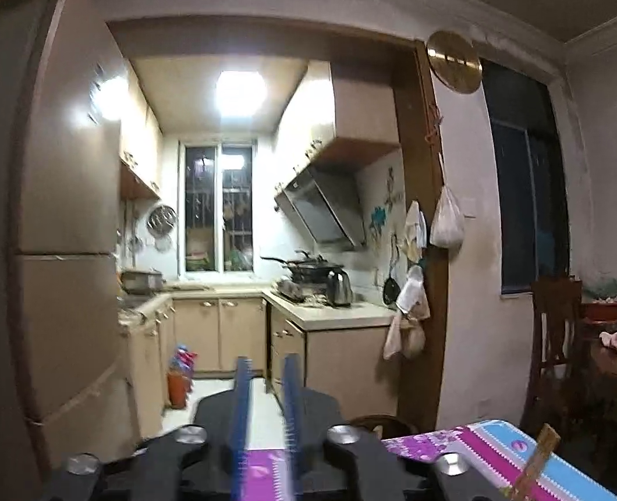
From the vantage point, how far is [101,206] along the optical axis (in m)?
0.928

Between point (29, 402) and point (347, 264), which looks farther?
point (347, 264)

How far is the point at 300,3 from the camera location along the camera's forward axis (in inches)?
53.74

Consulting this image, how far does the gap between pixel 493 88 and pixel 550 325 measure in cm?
137.6

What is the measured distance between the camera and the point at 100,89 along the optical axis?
2.759 ft

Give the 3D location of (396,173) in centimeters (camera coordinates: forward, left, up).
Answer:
(187.6, -48.3, 41.9)

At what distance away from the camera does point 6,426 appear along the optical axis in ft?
1.614

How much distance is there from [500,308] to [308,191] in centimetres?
149.6

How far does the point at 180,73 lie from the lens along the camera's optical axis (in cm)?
213.0

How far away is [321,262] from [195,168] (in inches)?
73.08

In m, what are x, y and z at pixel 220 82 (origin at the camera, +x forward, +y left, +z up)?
(2.334, 0.603, 1.227)

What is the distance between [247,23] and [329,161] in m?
1.025

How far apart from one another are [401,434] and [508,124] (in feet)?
5.826

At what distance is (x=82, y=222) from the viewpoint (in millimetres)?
801

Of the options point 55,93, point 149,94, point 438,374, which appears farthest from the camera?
point 149,94

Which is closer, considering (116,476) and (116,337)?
(116,476)

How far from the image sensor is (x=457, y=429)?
0.649 meters

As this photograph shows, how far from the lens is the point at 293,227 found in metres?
3.537

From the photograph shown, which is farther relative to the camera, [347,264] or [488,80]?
[347,264]

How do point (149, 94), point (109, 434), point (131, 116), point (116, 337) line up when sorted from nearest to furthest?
point (109, 434)
point (116, 337)
point (131, 116)
point (149, 94)

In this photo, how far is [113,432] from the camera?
87.5 cm

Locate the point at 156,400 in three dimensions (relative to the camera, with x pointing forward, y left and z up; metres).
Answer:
(1.862, 0.892, -0.892)

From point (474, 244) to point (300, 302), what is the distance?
3.600 ft
